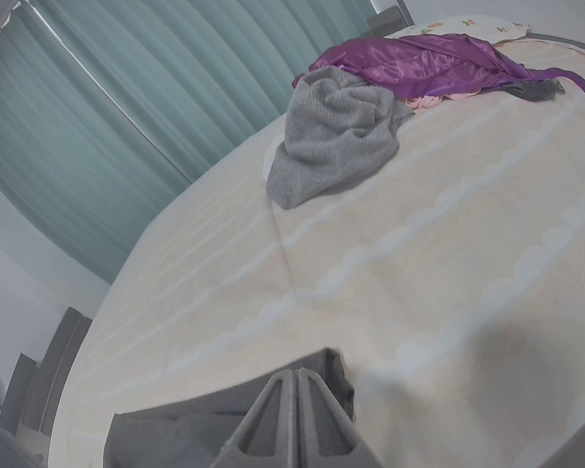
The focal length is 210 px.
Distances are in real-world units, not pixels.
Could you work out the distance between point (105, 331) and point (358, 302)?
Approx. 66.0 cm.
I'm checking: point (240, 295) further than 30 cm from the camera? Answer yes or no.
No.
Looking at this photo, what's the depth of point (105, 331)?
Approx. 42.1 cm.
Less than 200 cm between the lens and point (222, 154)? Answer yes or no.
Yes.
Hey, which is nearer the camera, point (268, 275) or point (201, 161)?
Point (268, 275).
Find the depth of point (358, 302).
Approx. 13.0 cm.
